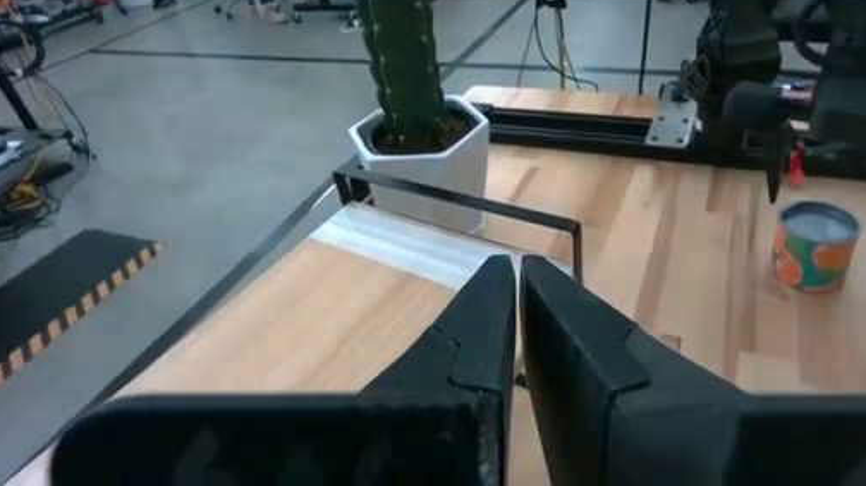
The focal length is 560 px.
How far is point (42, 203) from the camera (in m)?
2.62
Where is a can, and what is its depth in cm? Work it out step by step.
Location: (817, 234)
Edge pixels: (807, 291), (823, 203)
Span in the image = √((823 - 807)² + (291 - 203)²) = 89 px
Actual span ≈ 8.0 cm
Depth = focal length · actual span / span in the image = 560 · 8.0 / 89 = 50.3 cm
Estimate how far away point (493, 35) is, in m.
3.77
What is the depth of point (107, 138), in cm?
321.7
